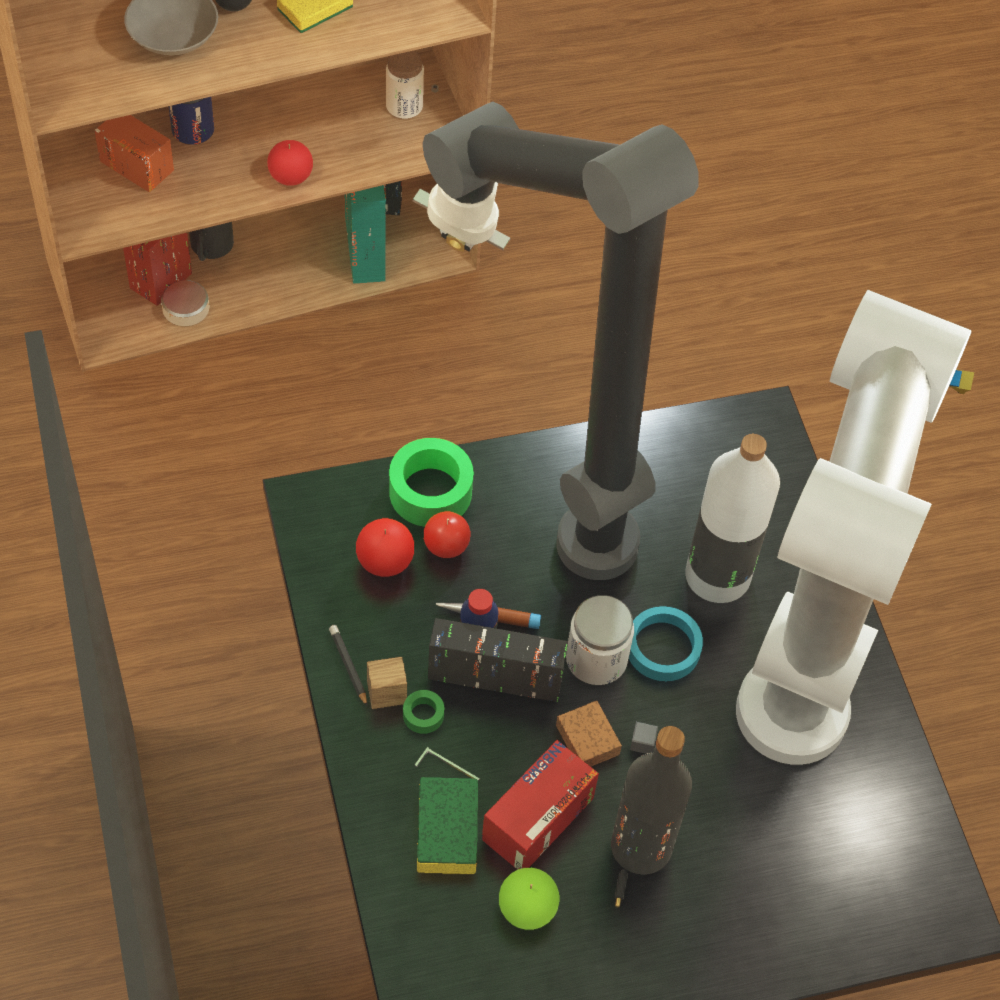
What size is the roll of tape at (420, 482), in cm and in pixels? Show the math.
Real size ≈ 11.0 cm
Endpoints: (389, 482), (472, 482)
Size in the image = 472 − 389 = 83 px
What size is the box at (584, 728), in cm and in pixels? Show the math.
Real size ≈ 7.4 cm
Endpoints: (575, 709), (601, 761)
Size in the image = √((601 − 575)² + (761 − 709)²) = 58 px
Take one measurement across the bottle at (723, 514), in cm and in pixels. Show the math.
Real size ≈ 8.4 cm
Endpoints: (700, 508), (766, 527)
Size in the image = √((766 − 700)² + (527 − 508)²) = 69 px
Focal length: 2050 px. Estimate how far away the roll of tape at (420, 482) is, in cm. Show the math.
Depth = focal length × real size ÷ size in the image = 2050 × 11.0 ÷ 83 = 271.7 cm
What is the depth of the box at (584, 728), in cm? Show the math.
Depth = focal length × real size ÷ size in the image = 2050 × 7.4 ÷ 58 = 261.6 cm
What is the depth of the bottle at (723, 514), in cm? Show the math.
Depth = focal length × real size ÷ size in the image = 2050 × 8.4 ÷ 69 = 249.6 cm
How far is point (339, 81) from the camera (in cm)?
364.8
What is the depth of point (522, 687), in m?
2.594
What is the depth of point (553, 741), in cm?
258.2
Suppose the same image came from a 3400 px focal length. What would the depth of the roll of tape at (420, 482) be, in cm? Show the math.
Depth = focal length × real size ÷ size in the image = 3400 × 11.0 ÷ 83 = 450.6 cm
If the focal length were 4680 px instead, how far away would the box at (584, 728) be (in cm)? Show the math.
Depth = focal length × real size ÷ size in the image = 4680 × 7.4 ÷ 58 = 597.1 cm
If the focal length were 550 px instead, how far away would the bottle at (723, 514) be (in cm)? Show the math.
Depth = focal length × real size ÷ size in the image = 550 × 8.4 ÷ 69 = 67.0 cm
